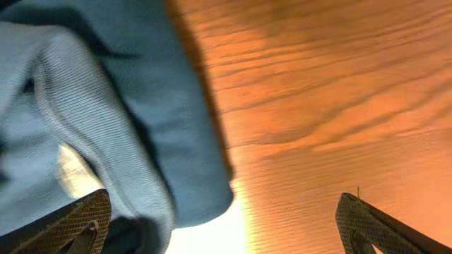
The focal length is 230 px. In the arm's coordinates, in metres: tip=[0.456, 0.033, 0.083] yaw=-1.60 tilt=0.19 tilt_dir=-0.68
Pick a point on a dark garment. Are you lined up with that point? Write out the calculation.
Dark garment: pixel (120, 108)
Where the gripper would land: (212, 149)
Gap right in the picture ≈ -0.055 m
Gap up in the picture ≈ 0.032 m
Picture right, in the arm's axes = (cos(yaw), sin(yaw)) = (cos(-1.60), sin(-1.60)) = (-0.029, -1.000)
Picture up, in the arm's axes = (-sin(yaw), cos(yaw)) = (1.000, -0.029)
Move = gap right × picture right + gap up × picture up = -0.055 × (-0.029, -1.000) + 0.032 × (1.000, -0.029) = (0.034, 0.054) m
New position = tip + move = (0.456, 0.033) + (0.034, 0.054) = (0.490, 0.087) m
Distance to move = √(0.034² + 0.054²) = 0.064 m
Lined up (within 0.02 m)? 0.064 ≥ 0.02, so no
